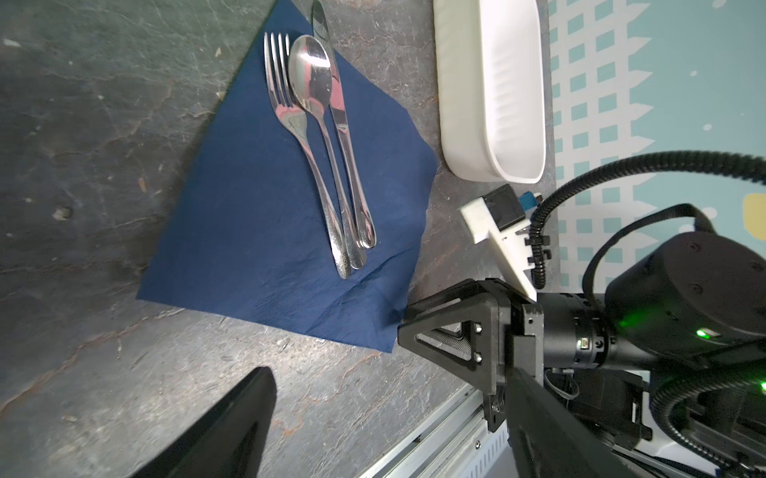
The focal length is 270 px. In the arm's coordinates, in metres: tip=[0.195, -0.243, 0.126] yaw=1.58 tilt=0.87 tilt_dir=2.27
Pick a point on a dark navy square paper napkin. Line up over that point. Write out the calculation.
Dark navy square paper napkin: pixel (256, 232)
Where the gripper would land: (271, 321)
Gap right in the image ≈ -0.009 m
Gap up in the image ≈ 0.054 m
Image right, in the arm's axes = (cos(yaw), sin(yaw)) = (cos(1.58), sin(1.58)) = (-0.009, 1.000)
Image up, in the arm's axes = (-sin(yaw), cos(yaw)) = (-1.000, -0.009)
Move = gap right × image right + gap up × image up = -0.009 × (-0.009, 1.000) + 0.054 × (-1.000, -0.009) = (-0.054, -0.009) m
New position = tip + move = (0.195, -0.243) + (-0.054, -0.009) = (0.141, -0.252) m
Length of the move = √((-0.054)² + (-0.009)²) = 0.055 m
Lined up before moving (within 0.02 m)? 0.055 ≥ 0.02, so no
